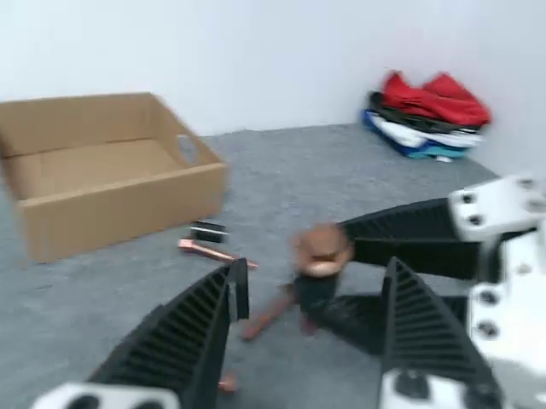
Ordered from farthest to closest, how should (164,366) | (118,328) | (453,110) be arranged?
(453,110) → (118,328) → (164,366)

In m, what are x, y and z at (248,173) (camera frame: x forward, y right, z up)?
(0.525, -0.031, 0.043)

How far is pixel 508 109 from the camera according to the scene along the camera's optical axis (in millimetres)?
654

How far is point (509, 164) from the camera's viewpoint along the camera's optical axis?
26.46 inches

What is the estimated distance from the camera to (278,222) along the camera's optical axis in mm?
451

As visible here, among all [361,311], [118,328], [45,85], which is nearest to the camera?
[361,311]

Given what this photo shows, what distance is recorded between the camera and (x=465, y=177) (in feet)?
2.13

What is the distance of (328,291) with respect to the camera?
0.14 metres

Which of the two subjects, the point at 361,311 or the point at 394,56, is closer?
the point at 361,311

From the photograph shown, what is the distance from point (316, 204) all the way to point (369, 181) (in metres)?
0.12

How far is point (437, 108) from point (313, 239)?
0.62 metres

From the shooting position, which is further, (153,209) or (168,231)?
(168,231)

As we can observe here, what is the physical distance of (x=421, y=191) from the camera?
58.2 centimetres

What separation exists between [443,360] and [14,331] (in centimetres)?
30.9

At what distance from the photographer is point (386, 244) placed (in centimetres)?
16.4

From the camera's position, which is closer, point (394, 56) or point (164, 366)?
point (164, 366)

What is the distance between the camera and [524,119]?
2.088 ft

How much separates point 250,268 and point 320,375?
0.12 m

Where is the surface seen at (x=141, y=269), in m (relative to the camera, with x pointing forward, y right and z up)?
(0.355, -0.120, -0.060)

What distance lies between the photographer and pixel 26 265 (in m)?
0.33

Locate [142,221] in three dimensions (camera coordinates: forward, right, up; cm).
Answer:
(37.4, -12.5, -1.7)

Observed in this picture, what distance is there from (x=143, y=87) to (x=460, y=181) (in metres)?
0.51

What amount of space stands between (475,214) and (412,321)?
0.08 m
